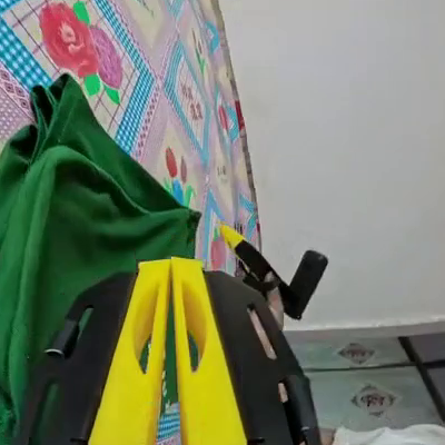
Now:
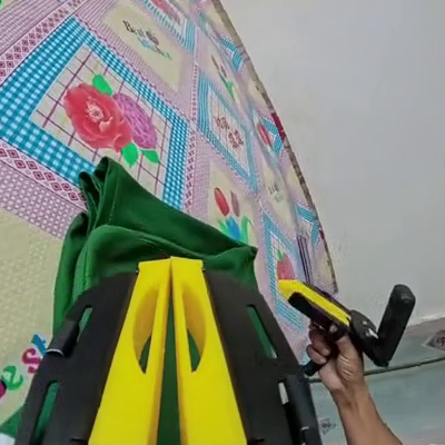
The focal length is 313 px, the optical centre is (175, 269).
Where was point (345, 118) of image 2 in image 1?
[305, 123]
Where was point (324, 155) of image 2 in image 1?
[276, 153]
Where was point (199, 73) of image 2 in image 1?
[177, 39]
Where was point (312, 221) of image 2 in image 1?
[250, 212]
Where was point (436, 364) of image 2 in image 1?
[344, 373]
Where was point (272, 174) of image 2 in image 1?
[222, 156]
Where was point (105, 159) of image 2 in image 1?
[64, 76]
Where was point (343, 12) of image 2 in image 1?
[330, 25]
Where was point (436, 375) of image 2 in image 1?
[343, 383]
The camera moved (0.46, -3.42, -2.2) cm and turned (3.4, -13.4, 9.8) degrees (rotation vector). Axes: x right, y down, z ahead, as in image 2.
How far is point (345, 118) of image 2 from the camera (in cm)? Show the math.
Same point in image 1: (305, 123)
Lens distortion: too large to triangulate
Depth ≈ 103.5 cm
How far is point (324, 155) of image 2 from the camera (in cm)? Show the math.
Same point in image 1: (276, 153)
Lens distortion: too large to triangulate
Depth ≈ 113.3 cm
